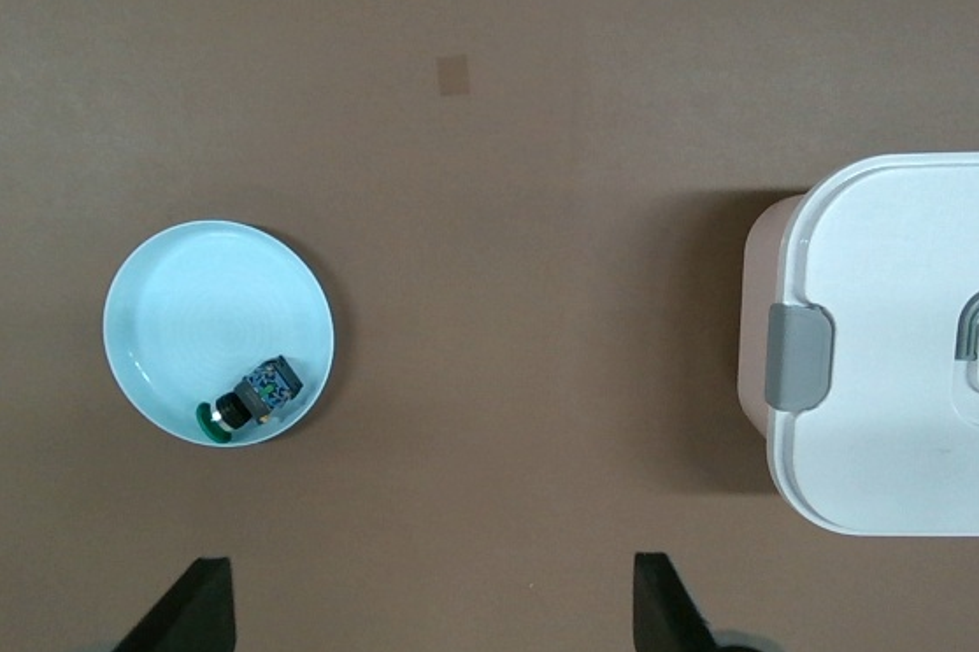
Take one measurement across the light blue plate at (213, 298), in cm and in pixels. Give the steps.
True size ≈ 18.4 cm
Edge pixels: (104, 333), (332, 333)
Size in the image = 332 - 104 = 228 px
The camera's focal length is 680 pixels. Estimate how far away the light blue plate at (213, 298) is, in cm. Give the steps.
Depth = focal length × true size / size in the image = 680 × 18.4 / 228 = 54.9 cm
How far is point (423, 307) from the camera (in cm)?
55.7
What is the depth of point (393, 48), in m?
0.53
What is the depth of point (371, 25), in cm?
52.3
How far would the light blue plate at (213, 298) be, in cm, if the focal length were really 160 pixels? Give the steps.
Depth = focal length × true size / size in the image = 160 × 18.4 / 228 = 12.9 cm
